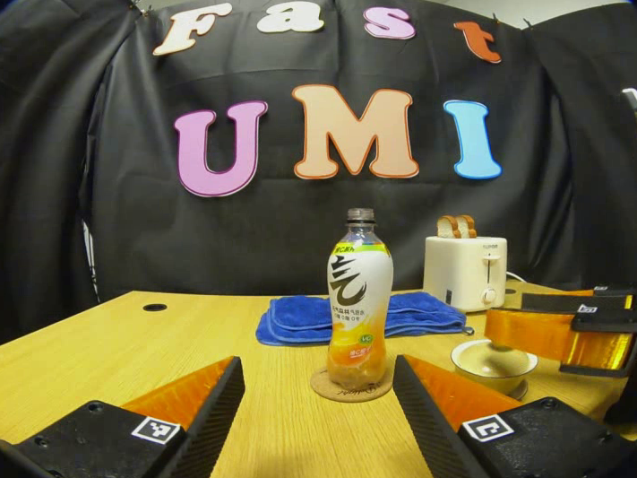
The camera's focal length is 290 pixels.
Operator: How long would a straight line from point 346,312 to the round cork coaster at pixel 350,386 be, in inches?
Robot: approx. 3.7 inches
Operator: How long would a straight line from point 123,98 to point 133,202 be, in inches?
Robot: approx. 15.1 inches
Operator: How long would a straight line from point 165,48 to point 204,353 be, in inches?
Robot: approx. 41.1 inches
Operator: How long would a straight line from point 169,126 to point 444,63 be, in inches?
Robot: approx. 37.8 inches
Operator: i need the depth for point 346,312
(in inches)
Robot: approx. 9.6 inches
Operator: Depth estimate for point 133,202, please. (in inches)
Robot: approx. 25.8 inches
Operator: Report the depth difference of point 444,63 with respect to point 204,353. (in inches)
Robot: approx. 17.4 inches
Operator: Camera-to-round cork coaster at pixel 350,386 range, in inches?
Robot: approx. 10.0 inches
